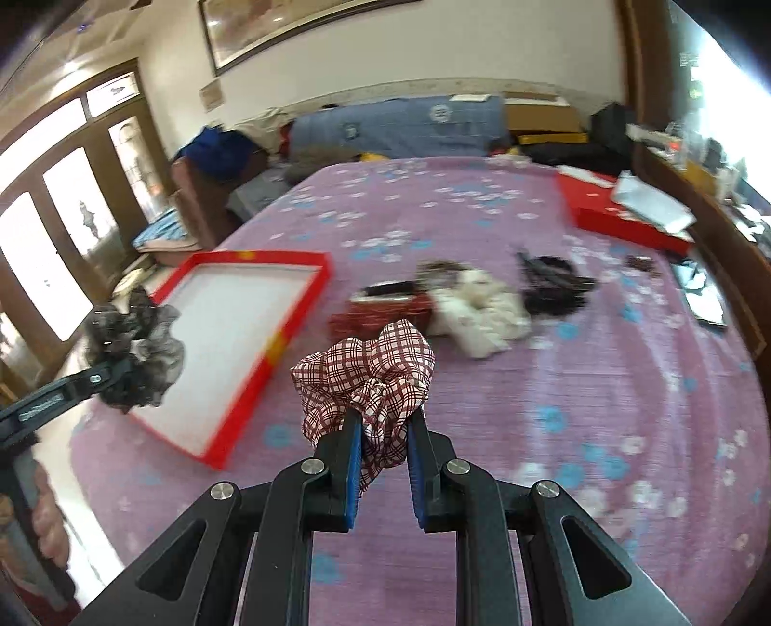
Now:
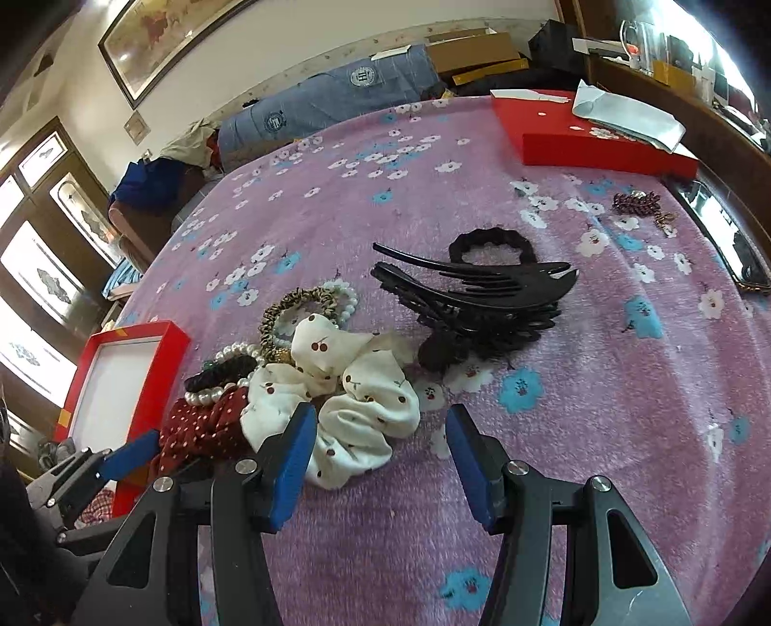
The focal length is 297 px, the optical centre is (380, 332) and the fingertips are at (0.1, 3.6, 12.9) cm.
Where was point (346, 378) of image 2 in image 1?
[489, 301]
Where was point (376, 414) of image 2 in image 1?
[508, 319]
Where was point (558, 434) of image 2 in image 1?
[584, 353]
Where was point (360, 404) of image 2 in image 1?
[502, 313]
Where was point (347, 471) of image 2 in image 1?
[491, 346]
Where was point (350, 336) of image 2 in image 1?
[495, 282]
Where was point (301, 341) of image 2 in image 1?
[469, 278]
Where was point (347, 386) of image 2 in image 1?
[492, 304]
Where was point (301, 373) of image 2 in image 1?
[464, 296]
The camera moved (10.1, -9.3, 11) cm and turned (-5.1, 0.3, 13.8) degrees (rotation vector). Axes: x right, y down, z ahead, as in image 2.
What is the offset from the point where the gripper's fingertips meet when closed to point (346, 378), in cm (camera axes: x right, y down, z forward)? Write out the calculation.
Same point in image 1: (489, 301)
Lens distortion: too large to triangulate
Depth ≈ 13.3 cm
Right of the camera = (x - centre x) * depth / focal length = (346 - 380) * 13.3 / 297 = -1.5 cm
Down from the camera = (y - centre y) * depth / focal length = (378 - 332) * 13.3 / 297 = 2.1 cm
Offset = (right, down, depth) - fingertips = (-1.5, 2.1, 13.3) - (0.1, 3.6, 12.9) = (-1.6, -1.5, 0.4) cm
Between the fingers? maybe
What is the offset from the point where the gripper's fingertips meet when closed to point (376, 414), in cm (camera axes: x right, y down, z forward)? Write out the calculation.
Same point in image 1: (508, 319)
Lens distortion: small
Corrected for the turn = (508, 319) rotated by (5.1, -0.3, -13.8) degrees = (498, 262)
Shift in y = 262 - 414 = -152 px
Pixels from centre = 262 - 332 = -70 px
Depth = (focal length * move down - pixels from centre * move ahead) / shift = (297 * (-9.3) - (-70) * 11) / (-152) = (-2762.1 - (-770)) / (-152) = -1992.1 / (-152) = 13.1 cm
Right of the camera = (x - centre x) * depth / focal length = (376 - 380) * 13.1 / 297 = -0.2 cm
Down from the camera = (y - centre y) * depth / focal length = (414 - 332) * 13.1 / 297 = 3.6 cm
Offset = (right, down, depth) - fingertips = (-0.2, 3.6, 13.1) - (0.1, 3.6, 12.9) = (-0.3, 0.0, 0.2) cm
Between the fingers? yes
